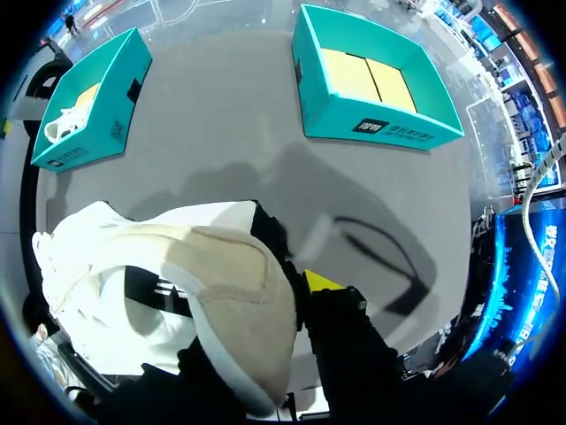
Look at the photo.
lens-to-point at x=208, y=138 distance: 319 millimeters
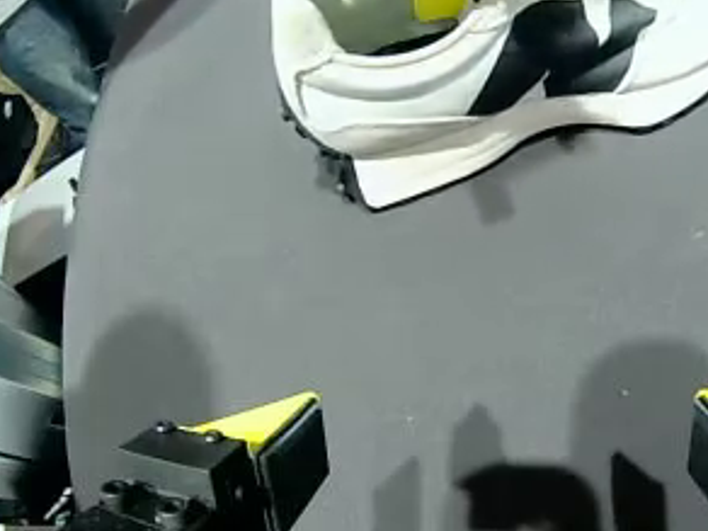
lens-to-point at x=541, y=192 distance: 249 millimeters
